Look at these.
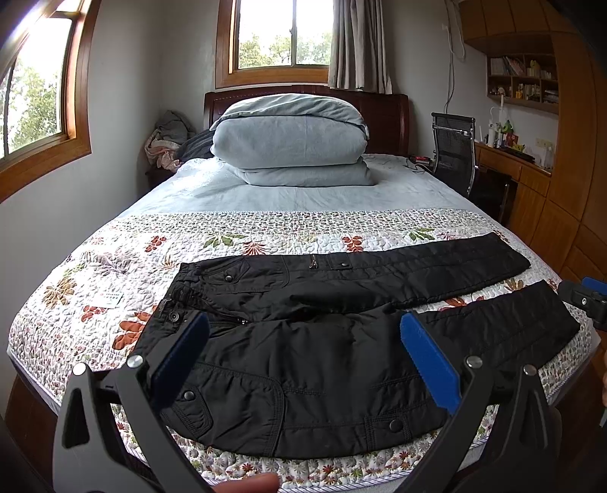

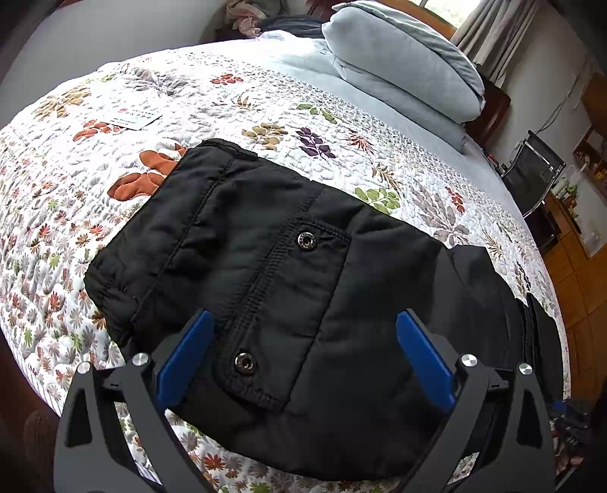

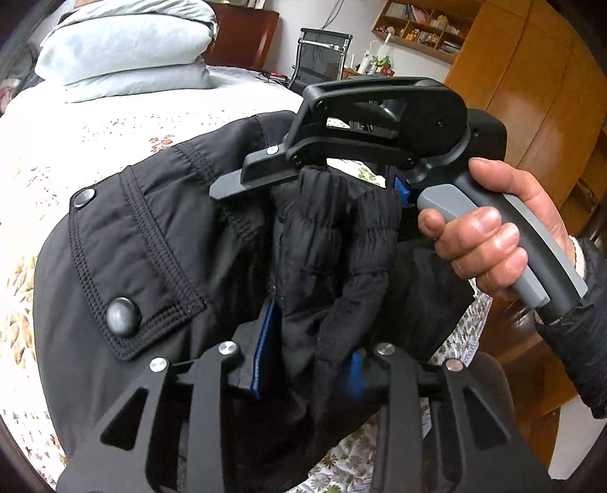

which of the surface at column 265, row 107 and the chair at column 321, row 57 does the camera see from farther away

chair at column 321, row 57

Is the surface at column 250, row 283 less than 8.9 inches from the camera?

Yes.

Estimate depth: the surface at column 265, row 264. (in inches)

5.3

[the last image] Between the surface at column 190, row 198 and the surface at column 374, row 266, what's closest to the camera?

surface at column 374, row 266

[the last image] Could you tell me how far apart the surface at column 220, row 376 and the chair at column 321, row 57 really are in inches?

58.7

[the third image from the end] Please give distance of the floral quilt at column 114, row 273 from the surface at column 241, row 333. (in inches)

16.7

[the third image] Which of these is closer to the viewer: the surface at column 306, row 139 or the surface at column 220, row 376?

surface at column 220, row 376

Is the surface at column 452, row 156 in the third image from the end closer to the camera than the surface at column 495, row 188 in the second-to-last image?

No.

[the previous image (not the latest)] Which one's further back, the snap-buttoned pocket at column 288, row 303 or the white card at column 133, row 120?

white card

